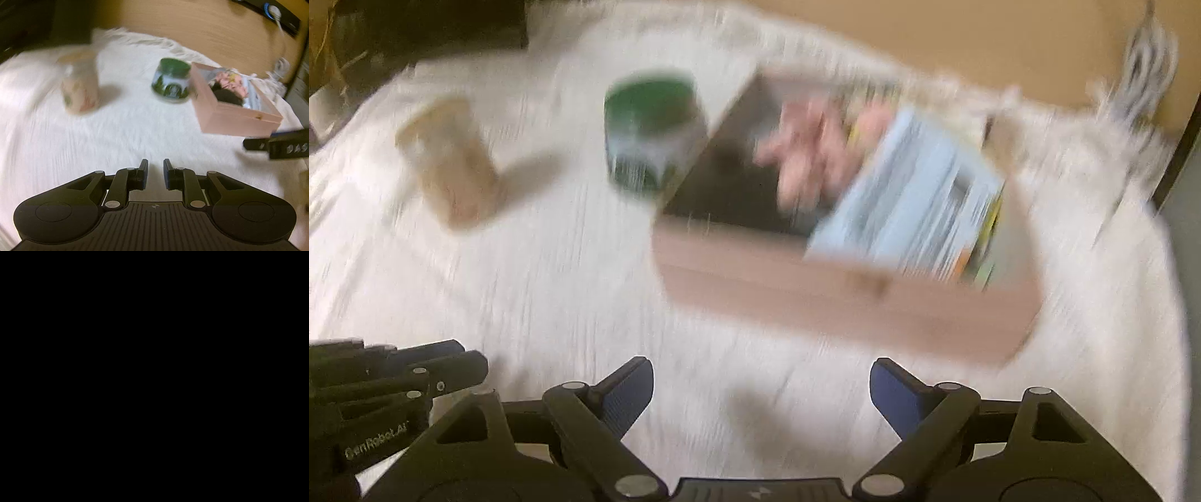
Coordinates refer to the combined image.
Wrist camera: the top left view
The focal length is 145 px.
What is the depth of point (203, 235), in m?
0.040
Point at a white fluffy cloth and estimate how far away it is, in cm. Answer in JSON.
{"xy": [115, 135], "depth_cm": 21.8}
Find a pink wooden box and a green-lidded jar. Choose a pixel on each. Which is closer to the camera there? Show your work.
Pink wooden box: at (237, 118), depth ≈ 22.7 cm
Green-lidded jar: at (172, 81), depth ≈ 26.8 cm
Comparison: 22.7 < 26.8
Closer: pink wooden box
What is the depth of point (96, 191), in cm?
7.2
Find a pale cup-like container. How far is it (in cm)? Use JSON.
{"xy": [79, 86], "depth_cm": 20.2}
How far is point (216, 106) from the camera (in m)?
0.213
